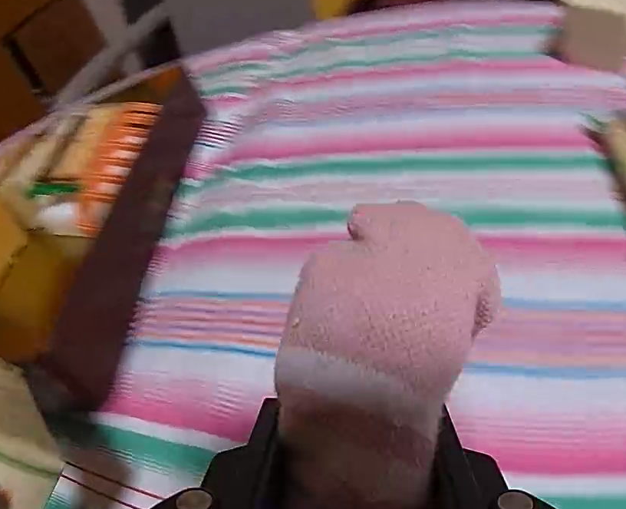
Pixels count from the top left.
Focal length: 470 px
straight-line distance the container @ <139, 240> to point <251, 480>	8in
farther of the rolled pink sock @ <377, 355> and the small cream box @ <599, 18>	the small cream box
viewer distance to point <417, 215>	4in
